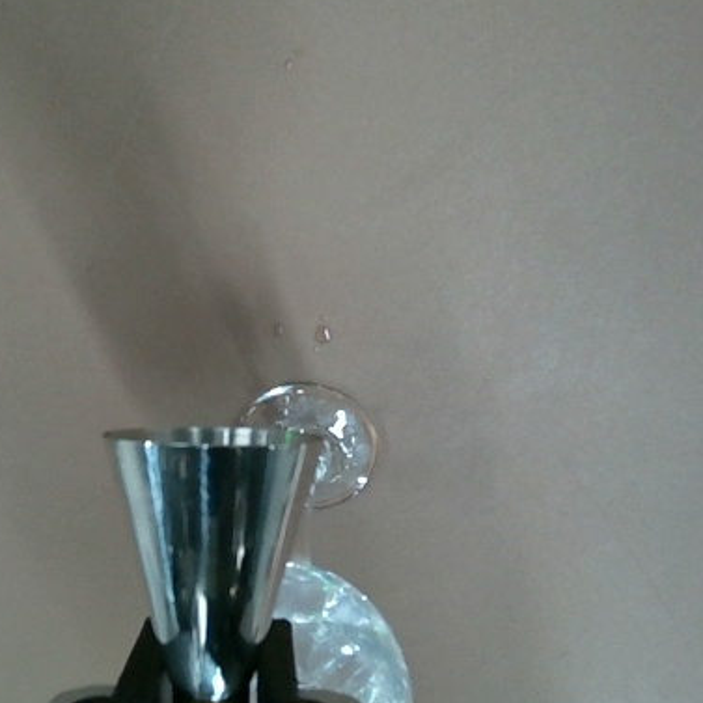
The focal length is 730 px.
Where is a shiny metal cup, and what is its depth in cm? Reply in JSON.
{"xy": [215, 493], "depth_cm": 11.9}
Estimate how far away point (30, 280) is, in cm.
31.1
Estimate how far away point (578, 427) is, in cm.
32.3
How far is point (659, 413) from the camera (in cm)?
31.5
